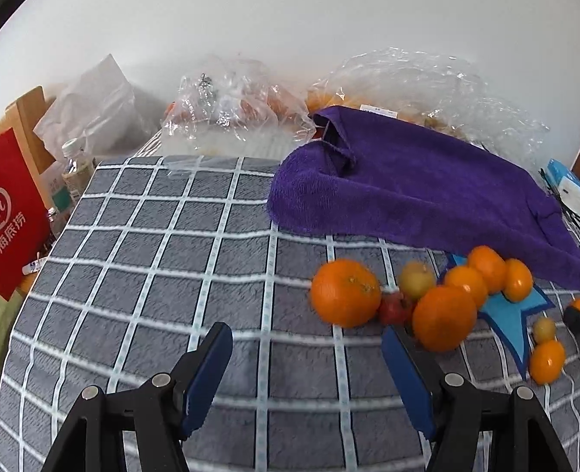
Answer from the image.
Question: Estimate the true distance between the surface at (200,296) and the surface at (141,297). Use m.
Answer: around 0.042 m

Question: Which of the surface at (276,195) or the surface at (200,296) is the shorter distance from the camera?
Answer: the surface at (200,296)

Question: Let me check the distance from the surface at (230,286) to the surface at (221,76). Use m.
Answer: around 0.287 m

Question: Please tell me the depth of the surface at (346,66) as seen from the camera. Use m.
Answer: around 0.348 m

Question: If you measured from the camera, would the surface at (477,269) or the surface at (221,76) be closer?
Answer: the surface at (477,269)

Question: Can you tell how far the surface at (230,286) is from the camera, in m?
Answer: around 0.165 m

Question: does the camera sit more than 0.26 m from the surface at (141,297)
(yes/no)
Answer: no

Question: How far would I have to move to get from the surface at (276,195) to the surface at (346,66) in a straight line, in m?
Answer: around 0.294 m

